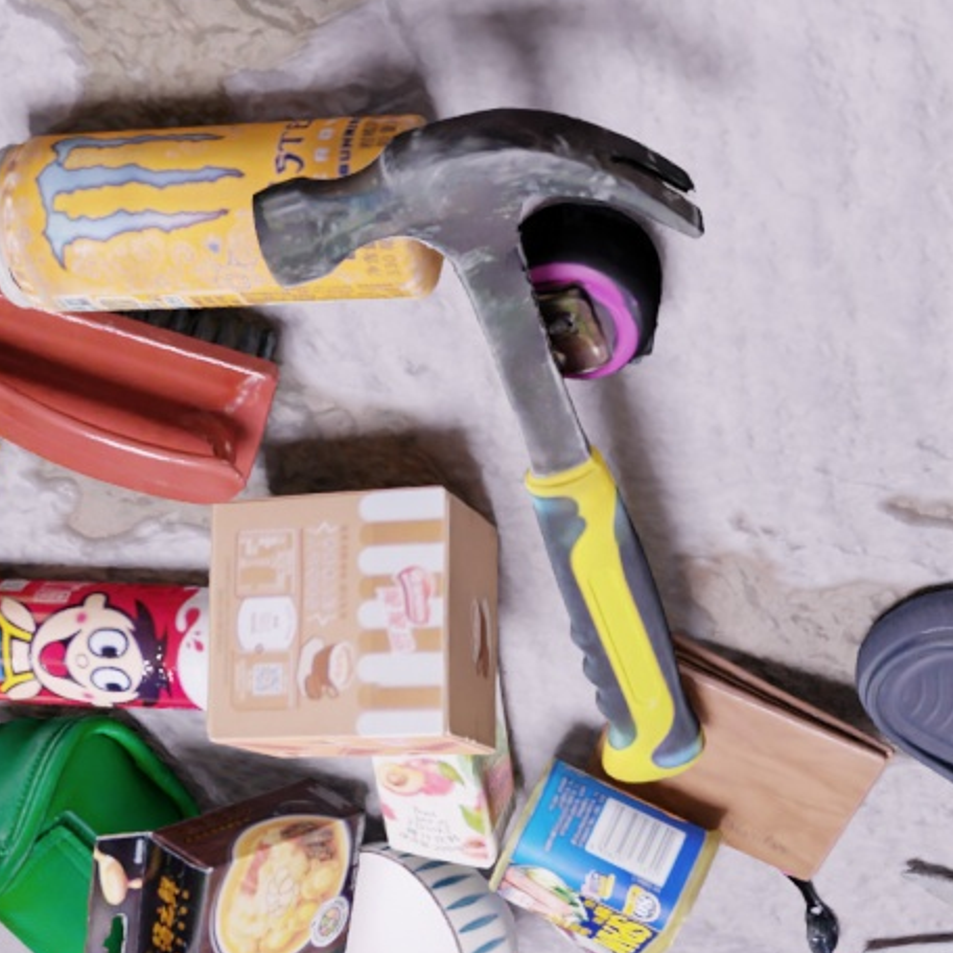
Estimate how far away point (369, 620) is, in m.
0.702
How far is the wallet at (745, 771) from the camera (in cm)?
82.5
